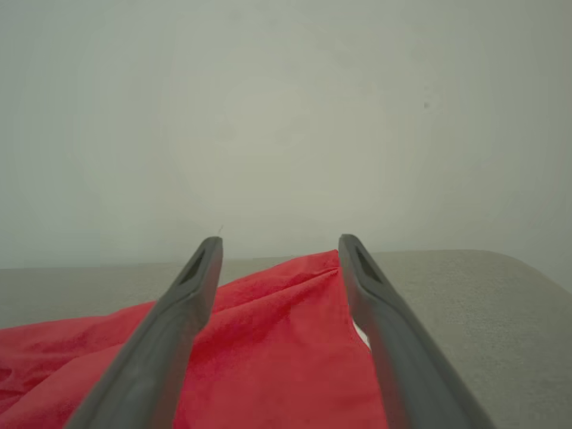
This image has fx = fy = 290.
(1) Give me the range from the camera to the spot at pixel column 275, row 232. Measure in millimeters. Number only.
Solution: 603
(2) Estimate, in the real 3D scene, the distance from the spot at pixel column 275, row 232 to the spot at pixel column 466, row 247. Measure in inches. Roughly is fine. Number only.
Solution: 15
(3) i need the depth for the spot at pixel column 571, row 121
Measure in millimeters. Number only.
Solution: 498
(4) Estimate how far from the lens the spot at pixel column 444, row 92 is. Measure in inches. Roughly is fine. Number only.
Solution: 20
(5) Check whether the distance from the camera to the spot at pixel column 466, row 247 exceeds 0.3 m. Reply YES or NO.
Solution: YES.
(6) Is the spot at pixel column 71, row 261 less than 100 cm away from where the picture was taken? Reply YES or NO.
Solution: YES.
